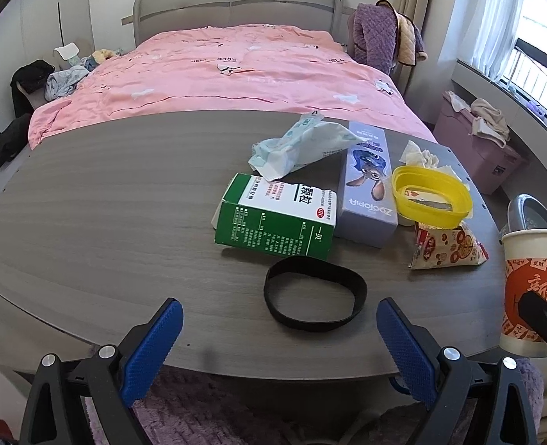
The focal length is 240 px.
What's the camera's distance to the spot at x=364, y=323? Tell me briefly.
Answer: Maybe 14.0 cm.
Say the depth of the spot at x=405, y=373. Tell me briefly.
Answer: About 7.0 cm from the camera.
I'd like the distance from the camera to the spot at x=109, y=226. Tell me briefly.
Answer: Roughly 17.7 cm from the viewpoint.
I'd like the distance from the camera to the spot at x=360, y=360. Tell me briefly.
Answer: Roughly 12.5 cm.
How far is the spot at x=459, y=311 from where the picture was taken? Tell me briefly.
Answer: That's 14.3 cm.
If you measured straight from the spot at x=405, y=373 to the spot at x=317, y=218 with a ruler, what would you get? Tell me briefly.
Answer: It comes to 10.9 cm.
Can you tell how far the spot at x=317, y=218 is from the camera? Tell me briefly.
Answer: Roughly 15.7 cm from the viewpoint.
Where along the depth axis is the spot at x=225, y=217, counting from the camera? Tell me briefly.
Answer: Depth: 15.9 cm.
